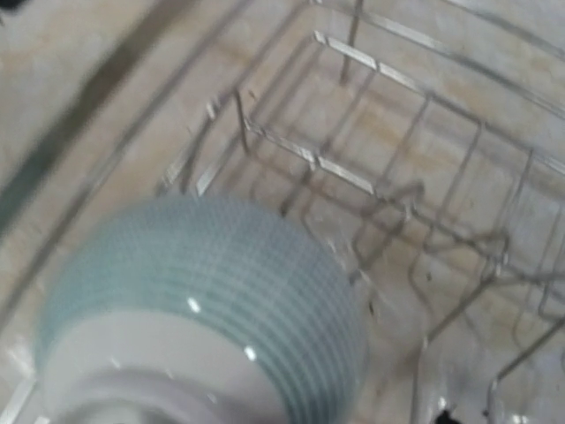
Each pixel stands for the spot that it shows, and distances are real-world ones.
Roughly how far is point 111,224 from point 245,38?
6.94 inches

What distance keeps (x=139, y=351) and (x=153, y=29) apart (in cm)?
8.9

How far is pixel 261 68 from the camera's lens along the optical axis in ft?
0.832

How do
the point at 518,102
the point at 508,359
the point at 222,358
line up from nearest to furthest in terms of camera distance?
the point at 222,358, the point at 508,359, the point at 518,102

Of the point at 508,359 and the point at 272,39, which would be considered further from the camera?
the point at 272,39

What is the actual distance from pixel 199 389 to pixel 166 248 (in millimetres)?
37

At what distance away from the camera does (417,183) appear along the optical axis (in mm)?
228

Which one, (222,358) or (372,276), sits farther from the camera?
(372,276)

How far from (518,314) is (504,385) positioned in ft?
0.117

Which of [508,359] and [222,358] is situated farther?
[508,359]

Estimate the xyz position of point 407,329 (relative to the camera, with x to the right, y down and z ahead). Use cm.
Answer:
(6.1, 5.6, 20.6)

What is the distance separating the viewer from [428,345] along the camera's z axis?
0.203m

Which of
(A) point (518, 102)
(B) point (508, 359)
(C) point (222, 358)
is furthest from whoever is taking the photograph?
(A) point (518, 102)

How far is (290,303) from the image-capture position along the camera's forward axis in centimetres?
11.2

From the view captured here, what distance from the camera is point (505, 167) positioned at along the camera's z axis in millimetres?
230

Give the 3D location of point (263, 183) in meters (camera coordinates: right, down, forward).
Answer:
(-0.007, -0.015, 0.231)

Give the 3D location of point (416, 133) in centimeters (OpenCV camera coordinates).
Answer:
(7.5, -4.3, 23.7)

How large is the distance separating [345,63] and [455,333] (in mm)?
159

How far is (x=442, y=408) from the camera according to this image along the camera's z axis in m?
0.194

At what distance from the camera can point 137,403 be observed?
0.308 ft

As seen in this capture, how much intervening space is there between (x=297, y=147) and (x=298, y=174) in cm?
1.5

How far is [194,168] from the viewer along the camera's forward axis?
9.29 inches

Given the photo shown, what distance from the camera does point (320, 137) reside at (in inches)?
9.39
